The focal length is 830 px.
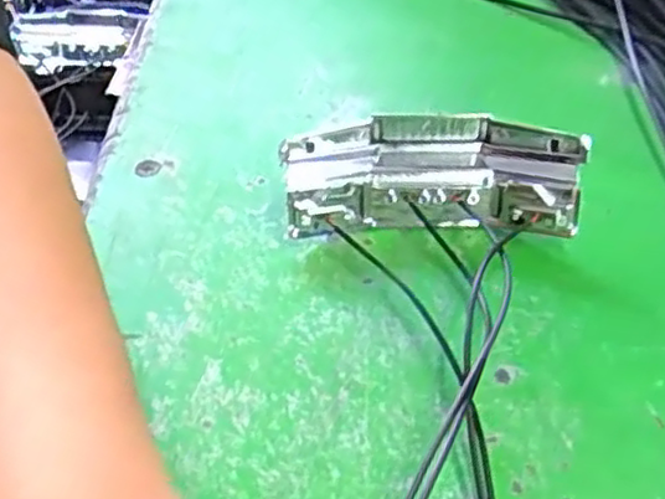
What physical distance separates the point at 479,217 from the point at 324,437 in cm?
9.5

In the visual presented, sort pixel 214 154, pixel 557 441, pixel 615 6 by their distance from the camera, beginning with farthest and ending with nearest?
pixel 615 6
pixel 214 154
pixel 557 441

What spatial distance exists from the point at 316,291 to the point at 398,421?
55mm

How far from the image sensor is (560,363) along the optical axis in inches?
9.68

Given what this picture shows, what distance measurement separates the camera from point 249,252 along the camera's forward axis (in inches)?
11.10

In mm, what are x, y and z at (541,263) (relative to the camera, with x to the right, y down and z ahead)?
(70, 5, 273)

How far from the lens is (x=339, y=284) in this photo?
27.0 cm

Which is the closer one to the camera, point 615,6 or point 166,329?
point 166,329

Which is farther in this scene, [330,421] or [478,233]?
[478,233]

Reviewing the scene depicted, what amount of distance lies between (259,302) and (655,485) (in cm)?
12.9

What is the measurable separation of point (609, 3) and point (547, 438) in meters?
0.231

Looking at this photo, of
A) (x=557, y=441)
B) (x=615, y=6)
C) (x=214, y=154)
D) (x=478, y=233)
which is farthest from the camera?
(x=615, y=6)

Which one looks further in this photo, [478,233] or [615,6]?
[615,6]

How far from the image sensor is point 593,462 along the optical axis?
0.223 meters

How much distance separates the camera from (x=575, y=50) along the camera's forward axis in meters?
0.362

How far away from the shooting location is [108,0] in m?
0.625

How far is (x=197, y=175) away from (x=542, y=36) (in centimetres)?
17.5

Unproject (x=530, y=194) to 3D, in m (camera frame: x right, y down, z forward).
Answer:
(0.066, -0.018, 0.274)

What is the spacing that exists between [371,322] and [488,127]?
80 millimetres

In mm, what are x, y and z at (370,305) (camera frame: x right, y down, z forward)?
(12, 18, 264)

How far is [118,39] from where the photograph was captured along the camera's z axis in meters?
0.599

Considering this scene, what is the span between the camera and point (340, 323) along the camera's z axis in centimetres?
25.9

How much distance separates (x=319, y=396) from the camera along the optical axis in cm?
24.1
